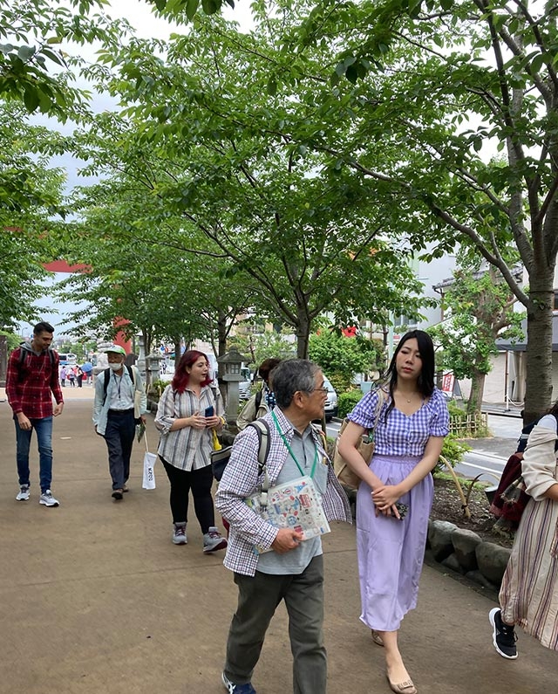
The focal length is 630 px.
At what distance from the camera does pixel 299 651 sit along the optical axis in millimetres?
2516

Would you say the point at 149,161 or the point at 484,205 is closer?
the point at 484,205

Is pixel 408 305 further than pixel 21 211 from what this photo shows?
Yes

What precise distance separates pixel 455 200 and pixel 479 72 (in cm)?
131

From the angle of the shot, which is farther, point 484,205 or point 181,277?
point 181,277

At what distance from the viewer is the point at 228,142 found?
8258 mm

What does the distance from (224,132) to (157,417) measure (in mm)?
2731

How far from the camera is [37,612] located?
379 cm

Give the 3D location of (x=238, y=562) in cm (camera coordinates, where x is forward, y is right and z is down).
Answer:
(257, -17, 88)

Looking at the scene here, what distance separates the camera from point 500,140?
4551 millimetres

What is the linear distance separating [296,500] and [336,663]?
1.25 m

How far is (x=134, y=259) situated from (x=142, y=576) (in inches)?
371

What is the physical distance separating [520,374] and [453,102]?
87.0 ft

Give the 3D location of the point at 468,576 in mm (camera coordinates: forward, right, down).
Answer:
(4539, 1375, 1663)

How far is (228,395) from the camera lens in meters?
11.1

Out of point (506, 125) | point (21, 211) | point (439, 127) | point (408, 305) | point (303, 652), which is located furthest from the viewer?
point (408, 305)

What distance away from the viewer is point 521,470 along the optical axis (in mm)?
3043

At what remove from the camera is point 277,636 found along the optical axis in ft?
11.6

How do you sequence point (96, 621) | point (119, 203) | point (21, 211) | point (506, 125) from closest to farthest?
point (96, 621) → point (506, 125) → point (21, 211) → point (119, 203)

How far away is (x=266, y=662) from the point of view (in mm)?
3242

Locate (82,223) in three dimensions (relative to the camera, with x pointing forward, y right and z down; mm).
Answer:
(11906, -3739, -2338)

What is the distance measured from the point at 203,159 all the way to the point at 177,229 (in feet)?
10.5

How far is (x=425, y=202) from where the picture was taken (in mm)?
5574
